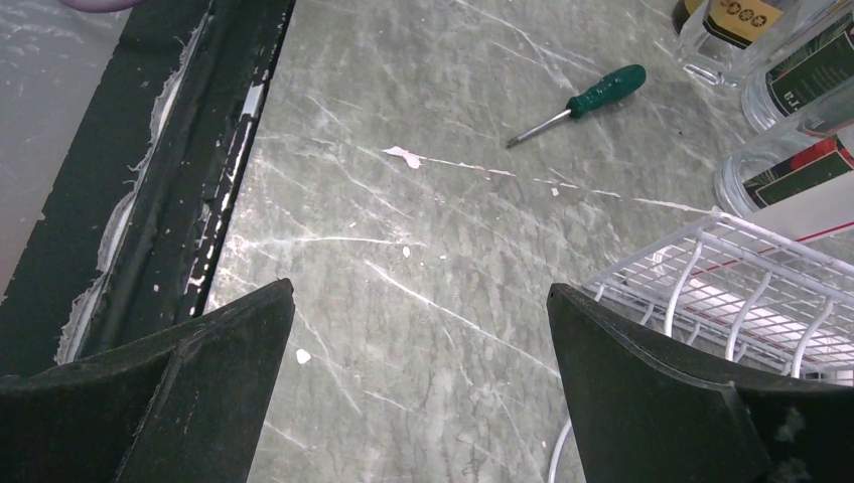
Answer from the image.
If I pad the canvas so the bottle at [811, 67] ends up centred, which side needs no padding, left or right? left
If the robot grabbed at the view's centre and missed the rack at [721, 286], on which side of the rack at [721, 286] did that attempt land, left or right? left
